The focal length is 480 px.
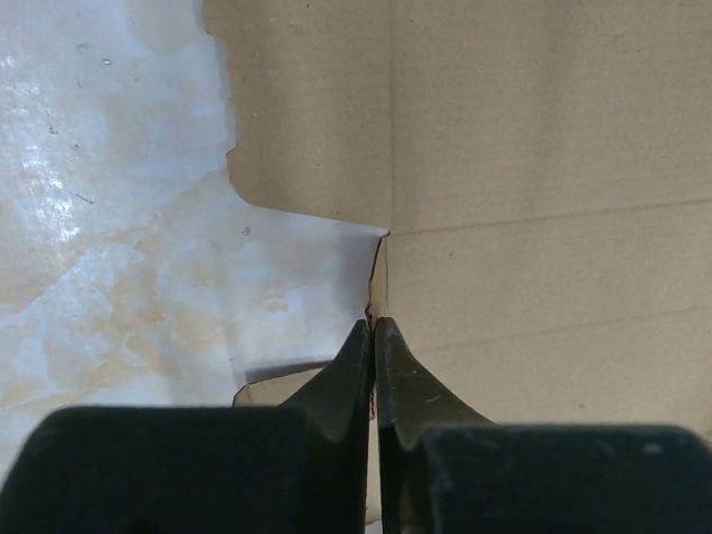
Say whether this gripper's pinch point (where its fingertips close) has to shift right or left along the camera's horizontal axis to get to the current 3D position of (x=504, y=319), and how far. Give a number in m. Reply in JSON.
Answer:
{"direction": "right", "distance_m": 0.051}

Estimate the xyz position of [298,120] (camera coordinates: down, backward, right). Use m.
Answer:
(-0.042, -0.138, -0.016)

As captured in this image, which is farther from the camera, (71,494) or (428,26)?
(428,26)

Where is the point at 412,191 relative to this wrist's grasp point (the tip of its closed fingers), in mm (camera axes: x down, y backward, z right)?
(-43, -4, 12)

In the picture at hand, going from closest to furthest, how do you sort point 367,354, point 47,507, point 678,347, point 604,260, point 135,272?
point 47,507
point 367,354
point 135,272
point 604,260
point 678,347

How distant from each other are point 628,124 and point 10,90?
18.0 centimetres

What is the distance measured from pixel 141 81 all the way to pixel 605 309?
183 millimetres

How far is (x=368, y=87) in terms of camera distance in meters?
0.136

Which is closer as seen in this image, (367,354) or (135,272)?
(367,354)

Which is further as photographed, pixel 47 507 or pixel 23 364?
pixel 23 364

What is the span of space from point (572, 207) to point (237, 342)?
0.416 ft

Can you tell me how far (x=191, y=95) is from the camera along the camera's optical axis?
0.426 feet

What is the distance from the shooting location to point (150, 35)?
12.2cm

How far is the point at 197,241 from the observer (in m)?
0.149

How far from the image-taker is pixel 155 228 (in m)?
0.145

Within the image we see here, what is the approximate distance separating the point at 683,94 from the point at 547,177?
52 millimetres

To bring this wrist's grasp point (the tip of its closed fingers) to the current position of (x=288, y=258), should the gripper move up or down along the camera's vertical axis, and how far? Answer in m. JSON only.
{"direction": "up", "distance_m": 0.022}

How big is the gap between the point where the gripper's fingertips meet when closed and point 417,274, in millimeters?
30

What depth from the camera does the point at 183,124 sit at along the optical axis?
133 millimetres

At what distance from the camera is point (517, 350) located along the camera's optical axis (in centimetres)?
19.3

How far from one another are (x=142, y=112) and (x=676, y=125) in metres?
0.170

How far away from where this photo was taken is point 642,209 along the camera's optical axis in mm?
172

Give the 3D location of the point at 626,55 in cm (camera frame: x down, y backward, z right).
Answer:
(-6.6, -14.5, 8.4)

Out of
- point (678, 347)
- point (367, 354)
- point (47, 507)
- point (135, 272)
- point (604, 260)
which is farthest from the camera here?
point (678, 347)

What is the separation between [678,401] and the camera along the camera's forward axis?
0.228 metres

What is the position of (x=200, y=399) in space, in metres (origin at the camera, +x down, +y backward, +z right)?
(0.048, -0.177, -0.056)

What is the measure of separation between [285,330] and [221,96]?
0.261 feet
